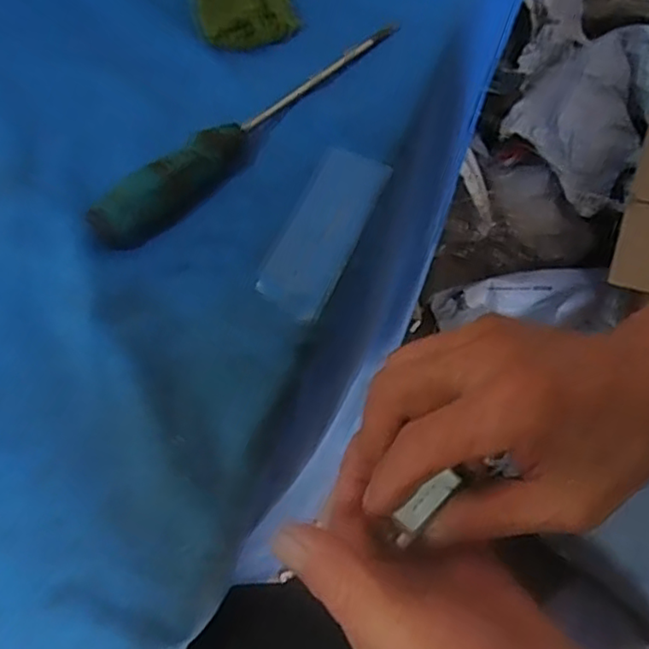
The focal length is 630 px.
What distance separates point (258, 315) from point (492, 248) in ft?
2.453

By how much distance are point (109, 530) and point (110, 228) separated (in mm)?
164

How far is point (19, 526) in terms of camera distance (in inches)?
12.54

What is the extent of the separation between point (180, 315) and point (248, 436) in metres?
0.079

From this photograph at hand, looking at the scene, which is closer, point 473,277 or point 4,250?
point 4,250

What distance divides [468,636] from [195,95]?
1.151 feet

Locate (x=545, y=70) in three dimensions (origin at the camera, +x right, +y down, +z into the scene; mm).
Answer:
(321, -369, 910)

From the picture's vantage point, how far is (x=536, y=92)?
0.926m

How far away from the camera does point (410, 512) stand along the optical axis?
272 millimetres

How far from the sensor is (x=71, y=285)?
1.175ft

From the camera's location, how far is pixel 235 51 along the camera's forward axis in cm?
42.7

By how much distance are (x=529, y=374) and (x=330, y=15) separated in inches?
12.98

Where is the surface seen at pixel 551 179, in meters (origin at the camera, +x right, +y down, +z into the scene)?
(0.351, -0.224, 0.970)

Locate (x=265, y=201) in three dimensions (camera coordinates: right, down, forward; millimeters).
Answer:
(-36, -74, 381)

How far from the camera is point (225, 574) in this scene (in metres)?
0.313

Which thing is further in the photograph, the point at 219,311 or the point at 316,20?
the point at 316,20

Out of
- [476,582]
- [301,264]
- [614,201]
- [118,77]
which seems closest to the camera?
[476,582]

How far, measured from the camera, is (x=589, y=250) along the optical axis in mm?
993

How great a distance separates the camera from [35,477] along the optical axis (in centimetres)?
32.7

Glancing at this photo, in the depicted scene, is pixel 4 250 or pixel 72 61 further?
pixel 72 61

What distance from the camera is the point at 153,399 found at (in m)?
0.333

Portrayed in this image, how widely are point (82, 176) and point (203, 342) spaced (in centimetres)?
14.0

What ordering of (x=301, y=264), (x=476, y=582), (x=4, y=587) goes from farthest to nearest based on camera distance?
1. (x=301, y=264)
2. (x=4, y=587)
3. (x=476, y=582)
